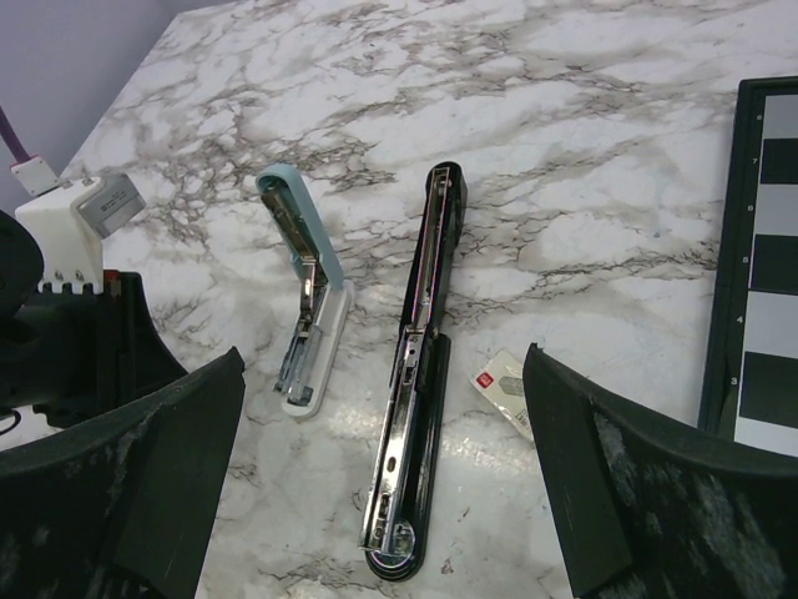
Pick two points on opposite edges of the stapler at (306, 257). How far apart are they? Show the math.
Real size ≈ 16.2 cm
Edge pixels: (299, 175), (320, 407)
Apparent size = sqrt((320 - 299)^2 + (407 - 175)^2) = 233 px
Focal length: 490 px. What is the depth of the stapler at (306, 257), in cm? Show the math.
Depth = focal length * real size / apparent size = 490 * 16.2 / 233 = 34.1 cm
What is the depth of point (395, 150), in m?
0.449
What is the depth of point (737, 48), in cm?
36.2
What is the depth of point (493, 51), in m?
0.464
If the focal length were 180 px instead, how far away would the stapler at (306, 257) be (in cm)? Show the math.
Depth = focal length * real size / apparent size = 180 * 16.2 / 233 = 12.5 cm
